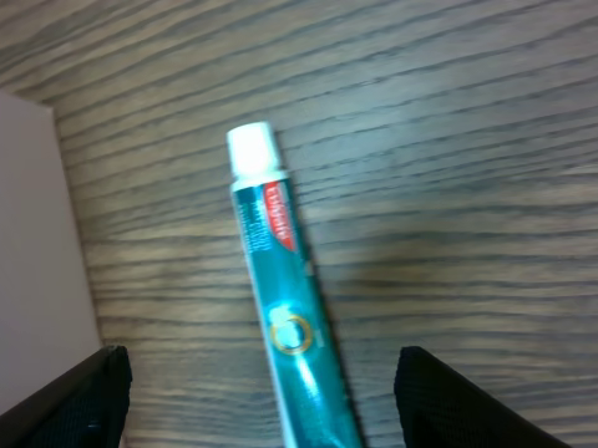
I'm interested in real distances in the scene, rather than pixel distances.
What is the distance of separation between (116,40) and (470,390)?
18.4 cm

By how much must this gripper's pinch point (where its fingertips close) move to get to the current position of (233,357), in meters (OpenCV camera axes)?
(-0.017, 0.021, 0.072)

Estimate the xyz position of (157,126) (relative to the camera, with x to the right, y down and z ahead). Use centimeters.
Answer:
(-6.1, -4.2, 16.8)

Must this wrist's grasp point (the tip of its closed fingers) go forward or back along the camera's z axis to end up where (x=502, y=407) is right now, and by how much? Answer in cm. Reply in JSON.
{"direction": "back", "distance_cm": 2.5}

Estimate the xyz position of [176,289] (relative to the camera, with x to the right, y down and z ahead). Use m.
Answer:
(-0.053, 0.028, 0.169)

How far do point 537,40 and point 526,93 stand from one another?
1.9cm

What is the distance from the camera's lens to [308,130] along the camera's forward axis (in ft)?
0.53

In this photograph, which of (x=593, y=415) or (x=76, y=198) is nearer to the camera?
(x=593, y=415)

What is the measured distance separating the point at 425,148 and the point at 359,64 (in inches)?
1.61

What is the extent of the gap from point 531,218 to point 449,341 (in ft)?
0.17

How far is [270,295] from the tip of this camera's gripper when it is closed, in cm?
5.2

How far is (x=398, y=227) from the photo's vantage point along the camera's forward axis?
0.16 m

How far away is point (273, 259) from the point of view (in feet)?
0.47

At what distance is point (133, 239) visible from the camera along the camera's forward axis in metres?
0.17

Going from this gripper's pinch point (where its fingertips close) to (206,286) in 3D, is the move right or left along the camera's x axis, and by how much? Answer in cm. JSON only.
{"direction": "left", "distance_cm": 2.9}

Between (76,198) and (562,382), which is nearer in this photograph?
(562,382)

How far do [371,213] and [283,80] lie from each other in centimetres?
6.3

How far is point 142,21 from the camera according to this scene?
0.553 ft

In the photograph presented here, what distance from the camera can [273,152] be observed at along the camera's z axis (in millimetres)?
147

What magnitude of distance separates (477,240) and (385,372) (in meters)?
0.06

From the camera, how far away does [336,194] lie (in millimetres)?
159

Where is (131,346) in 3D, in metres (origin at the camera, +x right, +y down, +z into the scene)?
(-0.074, 0.055, 0.172)

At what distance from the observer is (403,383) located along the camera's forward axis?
0.310ft

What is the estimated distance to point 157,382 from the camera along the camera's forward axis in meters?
0.17
